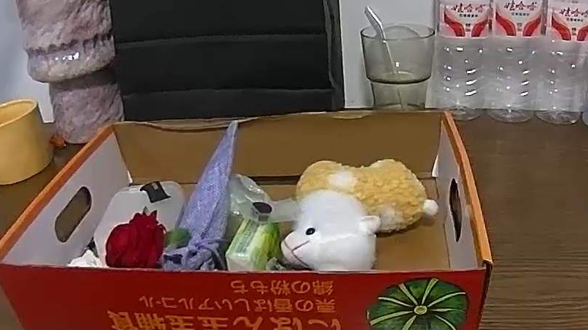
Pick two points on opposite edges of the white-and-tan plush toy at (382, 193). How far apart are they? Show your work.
Actual span ~ 10.6 cm
Endpoints: (311, 165), (434, 215)
Span in pixels = sqrt((434 - 311)**2 + (215 - 165)**2) = 133 px
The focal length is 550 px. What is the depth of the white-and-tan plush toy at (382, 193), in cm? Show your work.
Distance from the camera = focal length * actual span / span in pixels = 550 * 10.6 / 133 = 43.8 cm
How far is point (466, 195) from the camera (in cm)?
37.1
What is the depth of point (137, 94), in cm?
61.3
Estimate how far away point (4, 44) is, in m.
0.715
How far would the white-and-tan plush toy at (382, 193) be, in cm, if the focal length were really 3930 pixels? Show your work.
Distance from the camera = focal length * actual span / span in pixels = 3930 * 10.6 / 133 = 313.2 cm
